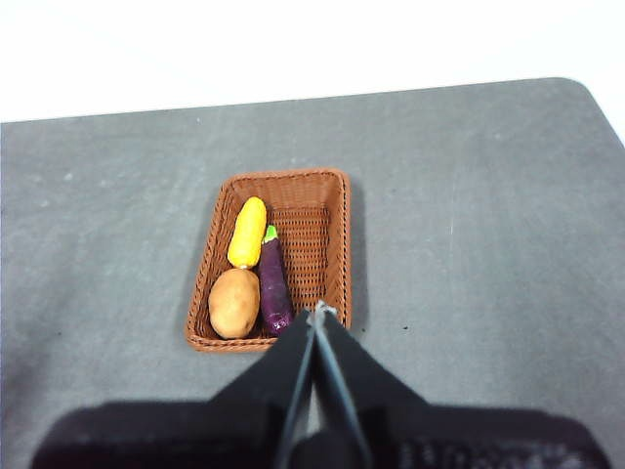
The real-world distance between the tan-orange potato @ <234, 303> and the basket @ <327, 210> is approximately 230 millimetres.
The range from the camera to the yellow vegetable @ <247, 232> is 603 millimetres.
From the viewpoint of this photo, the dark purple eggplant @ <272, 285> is 548 millimetres away.
